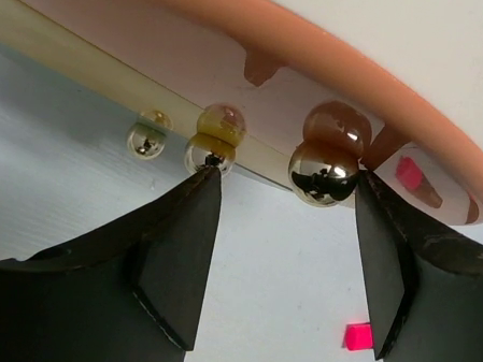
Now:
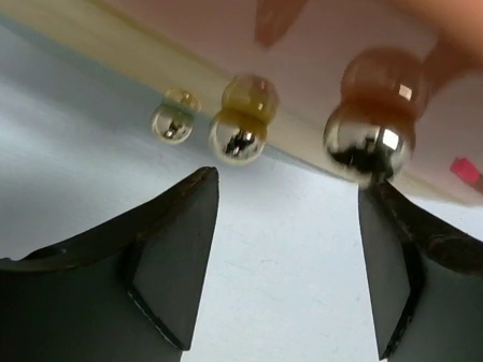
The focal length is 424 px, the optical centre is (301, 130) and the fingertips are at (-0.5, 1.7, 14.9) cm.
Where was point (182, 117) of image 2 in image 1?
[155, 135]
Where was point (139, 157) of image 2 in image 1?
[110, 168]
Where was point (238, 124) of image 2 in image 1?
[210, 146]
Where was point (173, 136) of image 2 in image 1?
[146, 152]
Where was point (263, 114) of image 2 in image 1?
[232, 138]
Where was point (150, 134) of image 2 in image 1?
[123, 149]
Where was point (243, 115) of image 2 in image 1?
[214, 138]
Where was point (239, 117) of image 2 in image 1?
[211, 141]
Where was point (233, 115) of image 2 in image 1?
[206, 139]
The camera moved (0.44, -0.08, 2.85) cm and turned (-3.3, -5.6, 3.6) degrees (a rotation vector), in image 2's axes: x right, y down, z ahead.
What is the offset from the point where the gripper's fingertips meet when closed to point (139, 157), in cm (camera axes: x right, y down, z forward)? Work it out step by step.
Same point in image 1: (110, 168)
Lens distortion: small
Corrected for the turn = (110, 168) rotated by (3.3, 5.6, -3.6) degrees = (160, 153)
Parallax in x = 160 - 139 = 21 px
Pixels from centre = 160 - 301 = -141 px
Depth = (focal length · move right - pixels from centre · move ahead) / parallax = (424 · 0.44 - (-141) · 2.85) / 21 = (186.56 - (-401.85)) / 21 = 588.41 / 21 = 28.0 cm
Right of the camera = (x - centre x) · depth / focal length = (139 - 301) · 28.0 / 424 = -10.7 cm
Down from the camera = (y - centre y) · depth / focal length = (157 - 130) · 28.0 / 424 = 1.8 cm
From the fingertips = (right, down, depth) - fingertips = (-10.7, 1.8, 28.0) - (-0.5, 1.7, 14.9) = (-10.2, 0.1, 13.1) cm
Would closing now pinch that exact spot? no
